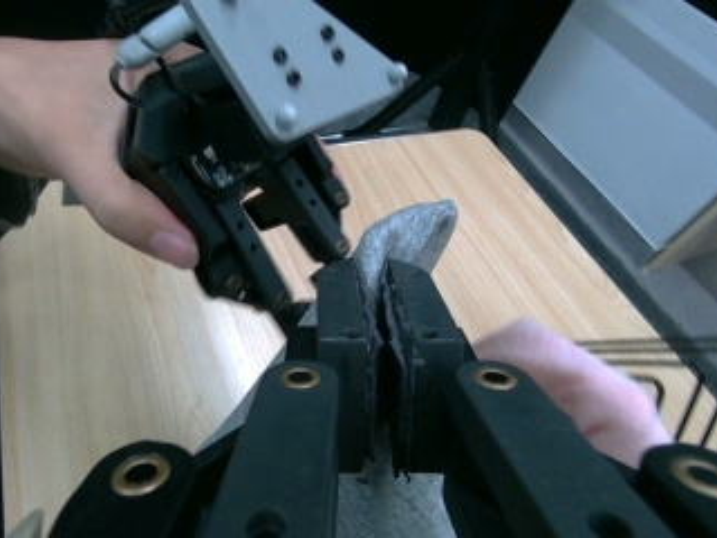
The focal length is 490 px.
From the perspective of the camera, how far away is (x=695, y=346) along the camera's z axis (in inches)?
52.31

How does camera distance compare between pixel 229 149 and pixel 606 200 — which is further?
pixel 606 200

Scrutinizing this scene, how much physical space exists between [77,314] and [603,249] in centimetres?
148.5

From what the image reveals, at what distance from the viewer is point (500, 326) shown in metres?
0.488

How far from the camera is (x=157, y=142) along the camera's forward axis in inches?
6.59

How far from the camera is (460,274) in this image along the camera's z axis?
518 mm

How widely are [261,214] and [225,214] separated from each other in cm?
4.7

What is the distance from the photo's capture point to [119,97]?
17.7 cm

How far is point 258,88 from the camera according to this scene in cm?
14.5

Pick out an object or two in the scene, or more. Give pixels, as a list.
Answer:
- fabric (408, 229)

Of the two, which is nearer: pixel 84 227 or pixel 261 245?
pixel 261 245

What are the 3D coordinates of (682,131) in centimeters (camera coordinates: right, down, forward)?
(85.1, -36.4, 133.0)

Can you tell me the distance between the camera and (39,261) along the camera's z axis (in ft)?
1.360

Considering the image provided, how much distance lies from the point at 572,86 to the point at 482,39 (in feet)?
1.200

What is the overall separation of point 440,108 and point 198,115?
1.585 m

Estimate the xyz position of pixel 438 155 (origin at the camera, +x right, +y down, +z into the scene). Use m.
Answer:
(0.102, -0.147, 0.637)

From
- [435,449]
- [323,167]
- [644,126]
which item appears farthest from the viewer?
[644,126]

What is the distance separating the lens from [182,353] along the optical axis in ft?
1.293
